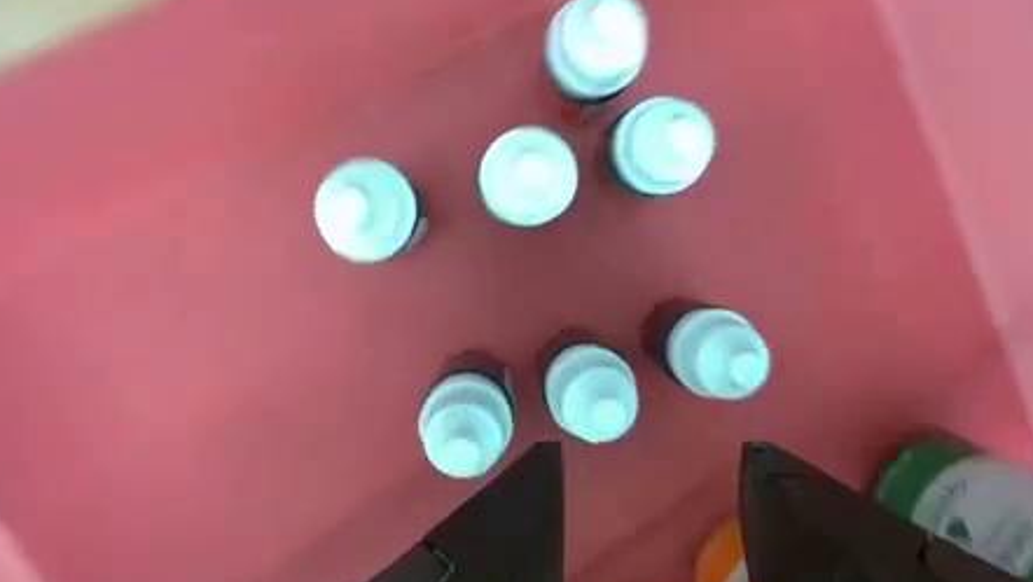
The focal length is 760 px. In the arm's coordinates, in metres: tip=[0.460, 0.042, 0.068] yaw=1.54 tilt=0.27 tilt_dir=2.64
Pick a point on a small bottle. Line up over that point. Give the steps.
Small bottle: pixel (368, 209)
Spot straight below the gripper: (633, 440)
Offset right in the picture ≈ -0.045 m
Offset up in the picture ≈ 0.041 m
Picture right, in the arm's axes = (cos(yaw), sin(yaw)) = (cos(1.54), sin(1.54)) = (0.031, 1.000)
Picture up, in the arm's axes = (-sin(yaw), cos(yaw)) = (-1.000, 0.031)
Move = offset right · picture right + offset up · picture up = -0.045 · (0.031, 1.000) + 0.041 · (-1.000, 0.031) = (-0.042, -0.044) m
Target = tip + move = (0.460, 0.042) + (-0.042, -0.044) = (0.418, -0.002) m
Distance to move = √((-0.042)² + (-0.044)²) = 0.061 m
Lined up before moving (within 0.02 m)? 0.061 ≥ 0.02, so no
